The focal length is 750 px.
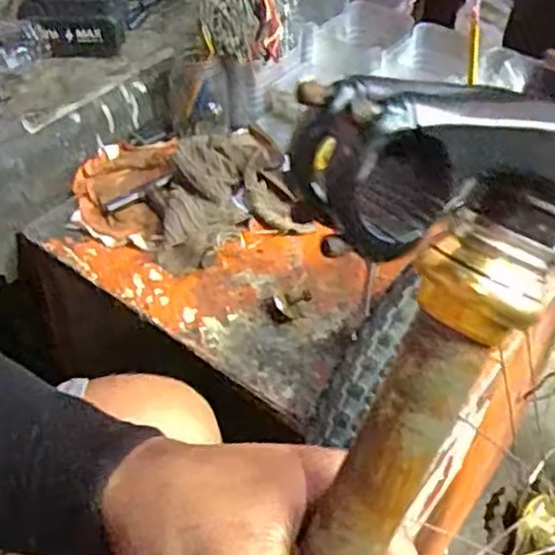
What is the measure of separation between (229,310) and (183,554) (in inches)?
15.45

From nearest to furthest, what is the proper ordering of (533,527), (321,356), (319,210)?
1. (319,210)
2. (321,356)
3. (533,527)

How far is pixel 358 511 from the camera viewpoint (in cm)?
27.7

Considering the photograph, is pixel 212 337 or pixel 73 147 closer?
pixel 212 337

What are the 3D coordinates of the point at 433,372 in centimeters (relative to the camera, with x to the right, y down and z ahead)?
(5.2, 3.2, 26.2)

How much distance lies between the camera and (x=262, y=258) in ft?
2.36

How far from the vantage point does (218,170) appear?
749mm

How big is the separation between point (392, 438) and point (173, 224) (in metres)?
0.47

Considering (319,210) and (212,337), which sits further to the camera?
(212,337)

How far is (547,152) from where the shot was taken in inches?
9.07

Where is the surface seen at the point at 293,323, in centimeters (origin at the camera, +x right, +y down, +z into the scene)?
(1.4, 3.9, 65.8)

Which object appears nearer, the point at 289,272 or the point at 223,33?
the point at 289,272

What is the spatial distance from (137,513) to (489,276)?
162 millimetres

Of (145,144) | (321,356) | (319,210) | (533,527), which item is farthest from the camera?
(145,144)

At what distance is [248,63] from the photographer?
788 mm

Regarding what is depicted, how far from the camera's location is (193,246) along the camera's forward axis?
700 mm

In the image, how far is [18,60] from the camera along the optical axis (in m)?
0.78

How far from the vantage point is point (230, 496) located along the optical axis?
0.963 feet

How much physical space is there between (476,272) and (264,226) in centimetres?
50.1

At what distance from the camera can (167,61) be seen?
0.82 m

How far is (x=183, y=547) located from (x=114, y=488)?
47mm

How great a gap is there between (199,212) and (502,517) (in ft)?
1.28

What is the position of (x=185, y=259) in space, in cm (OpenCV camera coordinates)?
(-8.6, -1.7, 69.8)
